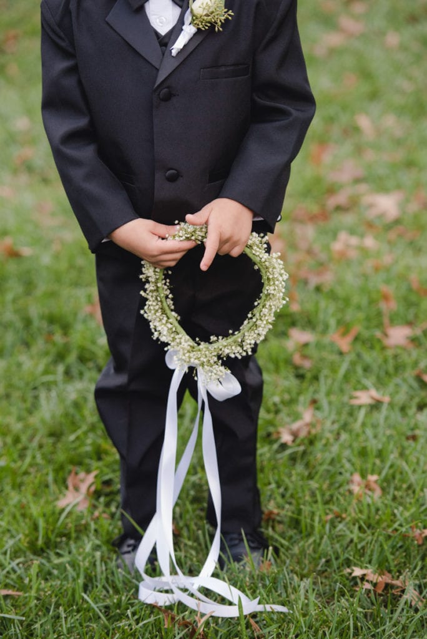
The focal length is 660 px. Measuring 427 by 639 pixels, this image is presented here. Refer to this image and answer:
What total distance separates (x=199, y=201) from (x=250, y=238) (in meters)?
0.16

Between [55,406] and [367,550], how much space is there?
1.40 m

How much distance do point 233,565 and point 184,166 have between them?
1182mm

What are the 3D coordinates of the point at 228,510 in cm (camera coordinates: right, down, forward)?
(5, 62, 212)

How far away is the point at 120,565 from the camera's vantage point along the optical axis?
2119 mm

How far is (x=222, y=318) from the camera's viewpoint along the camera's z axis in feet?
6.11

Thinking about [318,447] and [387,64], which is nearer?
[318,447]

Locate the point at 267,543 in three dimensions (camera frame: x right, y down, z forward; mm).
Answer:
(177, 736, 2166)

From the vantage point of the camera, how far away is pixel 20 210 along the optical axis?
4.17 metres

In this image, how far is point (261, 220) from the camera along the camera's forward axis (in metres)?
1.76

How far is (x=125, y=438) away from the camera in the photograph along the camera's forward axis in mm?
2064

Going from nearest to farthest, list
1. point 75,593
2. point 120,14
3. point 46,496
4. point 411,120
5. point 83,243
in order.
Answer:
point 120,14 → point 75,593 → point 46,496 → point 83,243 → point 411,120

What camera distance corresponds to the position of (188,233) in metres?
1.65

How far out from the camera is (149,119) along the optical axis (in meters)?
1.65

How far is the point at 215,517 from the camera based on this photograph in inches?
85.0

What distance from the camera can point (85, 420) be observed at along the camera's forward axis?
2.70 metres

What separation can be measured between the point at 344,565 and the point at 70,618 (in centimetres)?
84

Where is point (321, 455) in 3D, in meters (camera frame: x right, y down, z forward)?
(0.40, 0.50, 2.45)

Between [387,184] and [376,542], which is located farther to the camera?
[387,184]

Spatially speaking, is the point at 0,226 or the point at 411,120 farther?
the point at 411,120

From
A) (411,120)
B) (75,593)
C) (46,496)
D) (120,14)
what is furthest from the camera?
(411,120)

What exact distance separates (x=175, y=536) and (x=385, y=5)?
608 centimetres

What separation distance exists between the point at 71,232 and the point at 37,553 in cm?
228
